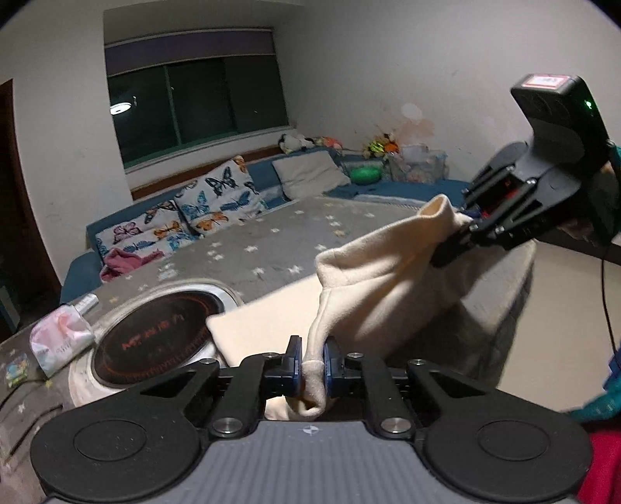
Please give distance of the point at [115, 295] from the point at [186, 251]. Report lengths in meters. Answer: 0.210 metres.
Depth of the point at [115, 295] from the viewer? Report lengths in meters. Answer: 0.510 metres.
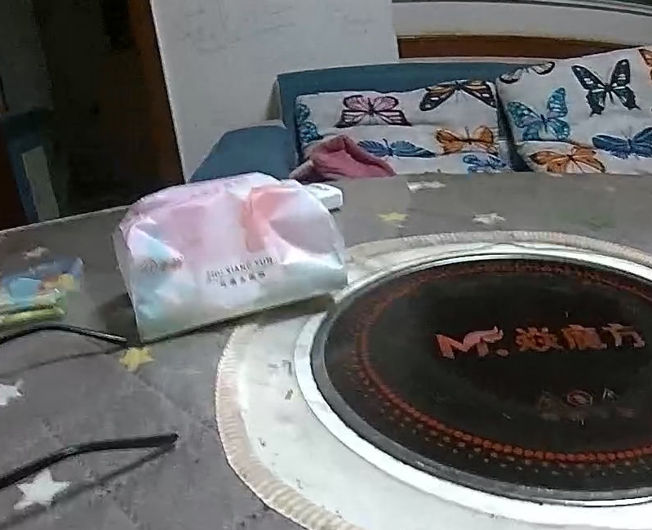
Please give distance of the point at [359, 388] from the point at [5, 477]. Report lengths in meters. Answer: 0.162 metres.
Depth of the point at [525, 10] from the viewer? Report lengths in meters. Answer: 2.346 metres.
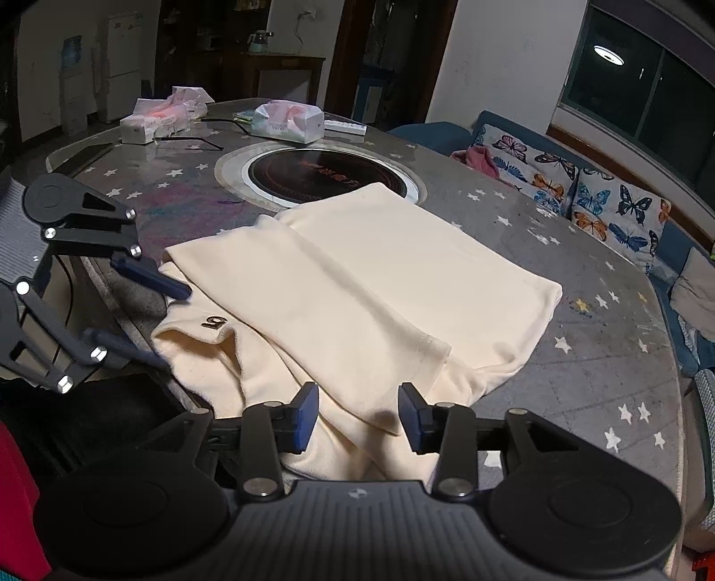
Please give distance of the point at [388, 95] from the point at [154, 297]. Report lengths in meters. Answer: 3.872 metres.
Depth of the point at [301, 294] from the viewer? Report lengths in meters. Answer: 0.246 metres.
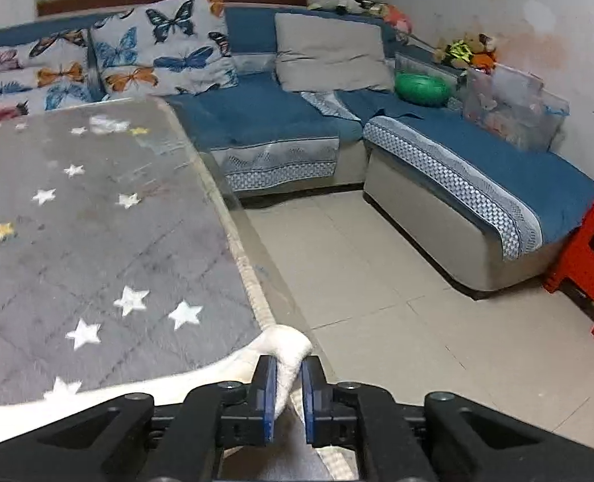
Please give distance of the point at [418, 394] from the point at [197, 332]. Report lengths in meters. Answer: 0.906 metres.
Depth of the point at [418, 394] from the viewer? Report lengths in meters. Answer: 1.000 metres.
